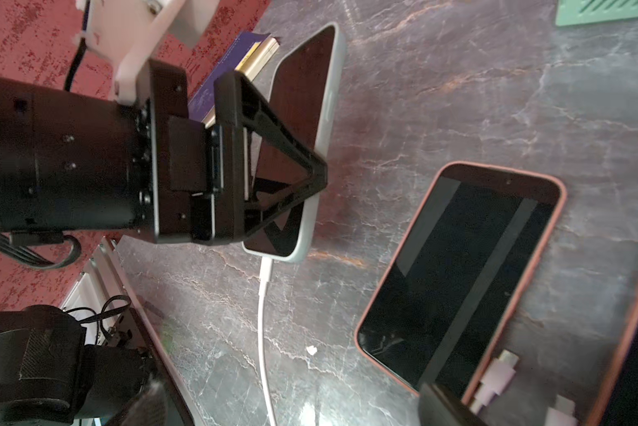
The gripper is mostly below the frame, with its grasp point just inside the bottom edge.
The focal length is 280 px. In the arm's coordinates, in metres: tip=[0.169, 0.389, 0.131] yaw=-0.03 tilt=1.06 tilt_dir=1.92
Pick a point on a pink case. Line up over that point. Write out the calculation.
Pink case: pixel (454, 275)
Where the gripper would land: (389, 403)
Error right in the image ≈ 0.055 m
Error up in the image ≈ 0.069 m
Image right, in the arm's axes = (cos(yaw), sin(yaw)) = (cos(-0.03), sin(-0.03)) = (1.000, -0.030)
Image up, in the arm's axes = (-sin(yaw), cos(yaw)) = (0.030, 1.000)
Move = error right · image right + error up · image up = 0.055 · (1.000, -0.030) + 0.069 · (0.030, 1.000) = (0.057, 0.067) m
New position = tip + move = (0.169, 0.389) + (0.057, 0.067) = (0.226, 0.456) m
Length of the move = √(0.057² + 0.067²) = 0.088 m
Lined up before the move (within 0.02 m)? 0.088 ≥ 0.02, so no
